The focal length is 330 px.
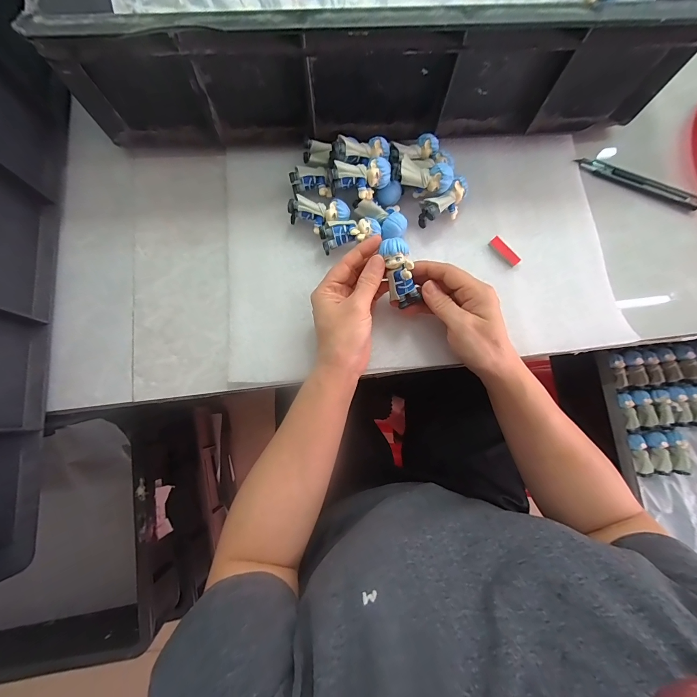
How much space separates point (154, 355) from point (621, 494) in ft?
1.553

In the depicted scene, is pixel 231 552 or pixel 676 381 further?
pixel 676 381

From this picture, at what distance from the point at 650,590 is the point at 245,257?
41.5 cm

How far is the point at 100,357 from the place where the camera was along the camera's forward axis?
0.330 metres

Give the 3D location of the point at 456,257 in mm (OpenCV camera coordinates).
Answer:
(117, -100, 355)

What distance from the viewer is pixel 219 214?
36.1 centimetres

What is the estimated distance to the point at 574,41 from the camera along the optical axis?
0.277m

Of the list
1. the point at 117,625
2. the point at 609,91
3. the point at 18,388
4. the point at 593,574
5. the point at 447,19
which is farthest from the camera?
the point at 117,625

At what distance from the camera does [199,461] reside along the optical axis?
32.59 inches

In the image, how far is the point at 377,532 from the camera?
0.266m

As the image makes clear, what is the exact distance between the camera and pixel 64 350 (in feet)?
1.077

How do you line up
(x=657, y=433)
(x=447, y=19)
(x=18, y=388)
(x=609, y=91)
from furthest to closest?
1. (x=657, y=433)
2. (x=609, y=91)
3. (x=18, y=388)
4. (x=447, y=19)

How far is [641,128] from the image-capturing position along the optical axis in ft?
1.311

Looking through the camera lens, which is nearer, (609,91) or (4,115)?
(4,115)

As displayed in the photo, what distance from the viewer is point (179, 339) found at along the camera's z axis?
33.9 centimetres

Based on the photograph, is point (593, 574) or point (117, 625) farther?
point (117, 625)

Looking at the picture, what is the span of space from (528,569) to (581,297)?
0.877ft

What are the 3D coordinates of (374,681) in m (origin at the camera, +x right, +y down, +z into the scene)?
(0.013, 0.160, 0.157)

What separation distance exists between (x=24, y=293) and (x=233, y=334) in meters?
0.204

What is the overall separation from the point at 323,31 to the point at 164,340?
0.310m

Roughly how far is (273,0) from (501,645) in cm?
58.2

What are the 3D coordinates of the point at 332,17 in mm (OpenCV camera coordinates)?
(-13, -263, 258)

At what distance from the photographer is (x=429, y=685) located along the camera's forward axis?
6.15 inches
